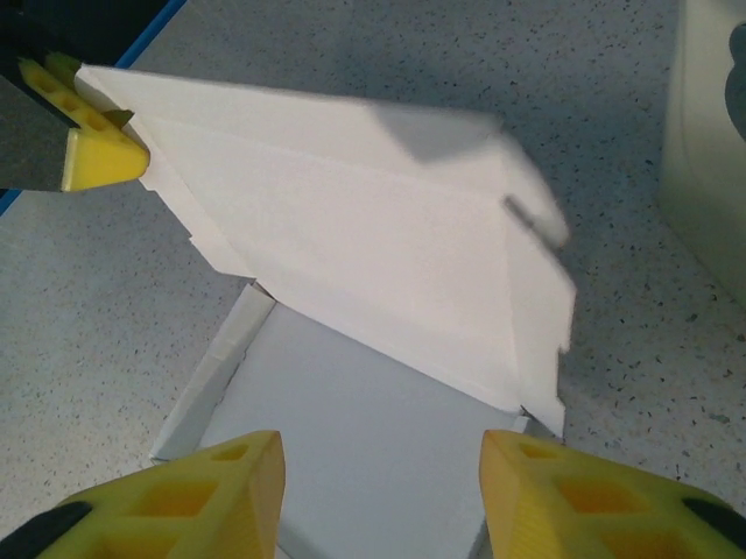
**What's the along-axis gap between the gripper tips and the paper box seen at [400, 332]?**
That'd be 13.3 centimeters.

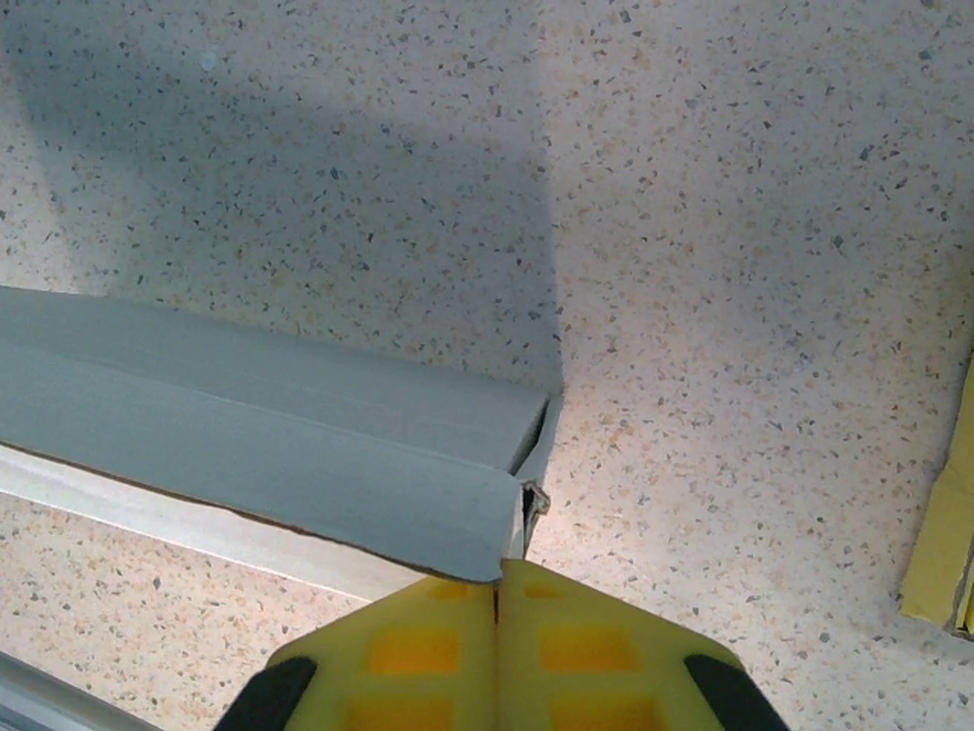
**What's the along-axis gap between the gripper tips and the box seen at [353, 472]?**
That'd be 1.8 centimeters.

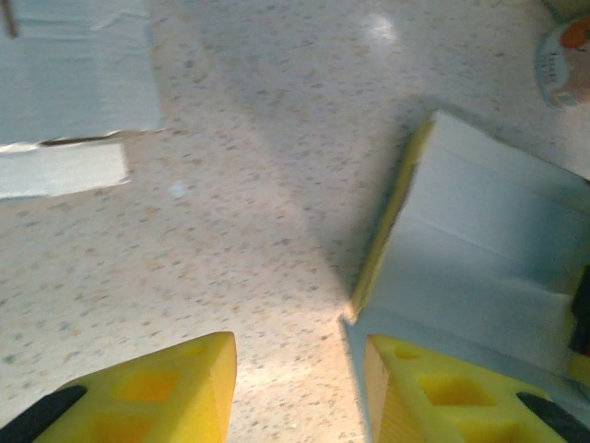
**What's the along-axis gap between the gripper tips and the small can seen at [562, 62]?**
That'd be 26.2 centimeters.

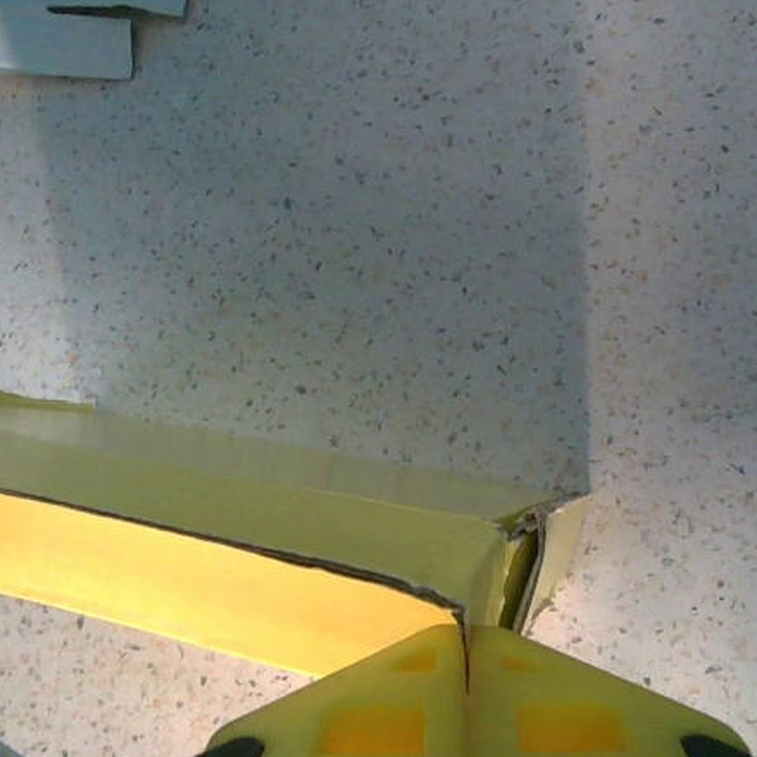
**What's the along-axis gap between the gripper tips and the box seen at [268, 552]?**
That'd be 1.4 centimeters.

